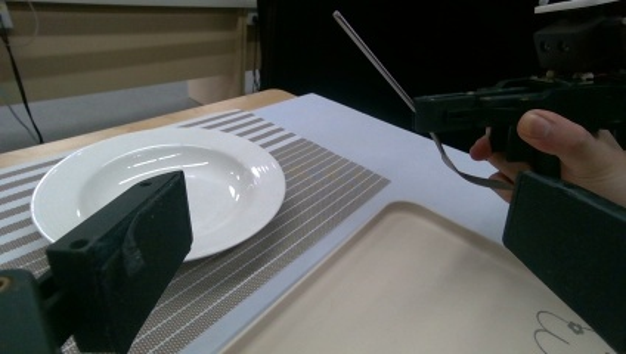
For the log: distance between the surface at (x=36, y=210) and the surface at (x=389, y=326)?
1: 36.4 inches
2: 65.9 inches
3: 20.1 inches
4: 11.1 inches
Answer: 4
How far back from the lens is the surface at (x=33, y=90)?
1: 46.4 inches
2: 8.4 inches
3: 26.3 inches
4: 14.9 inches
Answer: 1
In this picture, how far from the camera is the surface at (x=389, y=326)?
1: 19.9 inches
2: 42.1 inches
3: 4.5 inches
4: 9.4 inches
Answer: 4
As seen in the photo, which lies farther from the camera: the surface at (x=166, y=260) or the surface at (x=220, y=58)?
1: the surface at (x=220, y=58)
2: the surface at (x=166, y=260)
Answer: 1
Work out how far the surface at (x=36, y=210) is from the camera's viewpoint.
1: 9.6 inches
2: 4.8 inches
Answer: 1
